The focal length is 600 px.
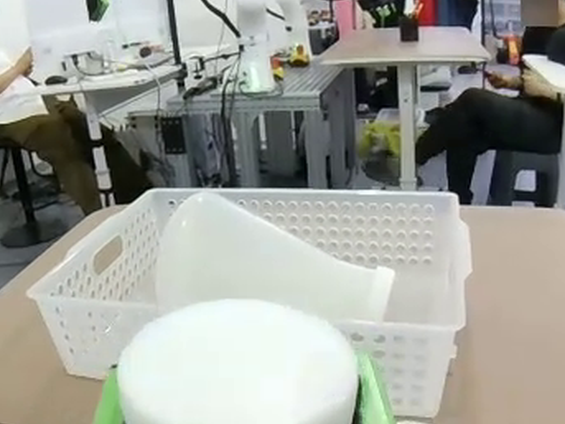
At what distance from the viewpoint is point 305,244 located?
0.439 meters

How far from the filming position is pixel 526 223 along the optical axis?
23.92 inches

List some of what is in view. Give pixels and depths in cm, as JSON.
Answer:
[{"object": "white lattice basket", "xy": [104, 309], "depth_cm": 36.8}]

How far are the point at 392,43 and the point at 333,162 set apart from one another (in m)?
0.574

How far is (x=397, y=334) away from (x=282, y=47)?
2.495m

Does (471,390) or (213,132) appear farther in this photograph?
(213,132)

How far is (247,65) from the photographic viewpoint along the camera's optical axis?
2.237 m

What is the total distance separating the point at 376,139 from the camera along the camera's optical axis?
3736mm

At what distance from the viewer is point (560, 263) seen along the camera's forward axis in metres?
0.518

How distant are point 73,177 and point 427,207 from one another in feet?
8.211

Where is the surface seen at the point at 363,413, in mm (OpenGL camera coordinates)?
(17, -40, -116)

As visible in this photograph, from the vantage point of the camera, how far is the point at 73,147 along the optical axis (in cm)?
266.2

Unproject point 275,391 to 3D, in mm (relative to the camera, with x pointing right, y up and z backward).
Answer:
(-1, -34, -110)

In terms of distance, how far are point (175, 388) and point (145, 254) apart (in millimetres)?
443

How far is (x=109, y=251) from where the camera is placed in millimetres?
516

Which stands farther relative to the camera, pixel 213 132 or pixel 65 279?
pixel 213 132

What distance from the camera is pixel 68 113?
263.0cm

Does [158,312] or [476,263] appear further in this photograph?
[476,263]
